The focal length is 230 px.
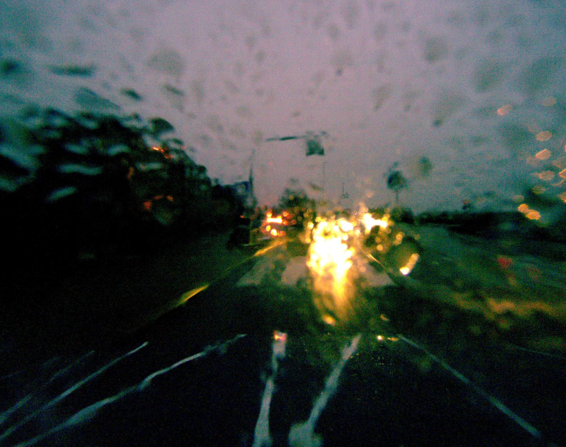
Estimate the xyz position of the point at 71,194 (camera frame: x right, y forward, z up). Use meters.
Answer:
(-17.59, 18.95, 2.37)

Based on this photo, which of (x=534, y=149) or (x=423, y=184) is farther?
(x=423, y=184)

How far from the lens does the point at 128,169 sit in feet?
68.4

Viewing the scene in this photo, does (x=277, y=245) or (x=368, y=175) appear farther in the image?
(x=277, y=245)

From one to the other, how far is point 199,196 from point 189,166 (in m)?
5.56

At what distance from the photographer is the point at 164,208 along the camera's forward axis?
23.2 meters

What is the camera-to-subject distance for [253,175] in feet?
38.7

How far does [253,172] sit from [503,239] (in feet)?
32.6

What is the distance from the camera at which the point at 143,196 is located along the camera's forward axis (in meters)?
22.3

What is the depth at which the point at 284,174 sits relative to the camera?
498 inches

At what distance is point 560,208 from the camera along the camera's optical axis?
3.49 m

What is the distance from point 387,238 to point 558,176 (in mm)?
7917

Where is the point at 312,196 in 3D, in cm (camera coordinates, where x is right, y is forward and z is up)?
(589, 4661, 555)

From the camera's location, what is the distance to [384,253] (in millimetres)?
9350

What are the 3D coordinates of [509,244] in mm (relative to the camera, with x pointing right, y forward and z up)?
(3796, 3849, -343)

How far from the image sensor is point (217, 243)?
601 inches

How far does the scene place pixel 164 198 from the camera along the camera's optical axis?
22.7 meters

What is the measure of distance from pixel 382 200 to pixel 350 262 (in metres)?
3.44

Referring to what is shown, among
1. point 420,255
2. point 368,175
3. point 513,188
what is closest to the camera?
point 420,255

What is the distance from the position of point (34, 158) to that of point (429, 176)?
90.7 feet

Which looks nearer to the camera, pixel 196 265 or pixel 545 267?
pixel 545 267

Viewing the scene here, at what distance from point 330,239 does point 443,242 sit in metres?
15.0

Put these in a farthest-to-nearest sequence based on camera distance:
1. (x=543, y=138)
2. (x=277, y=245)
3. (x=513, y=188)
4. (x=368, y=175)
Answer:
(x=513, y=188) > (x=277, y=245) > (x=368, y=175) > (x=543, y=138)
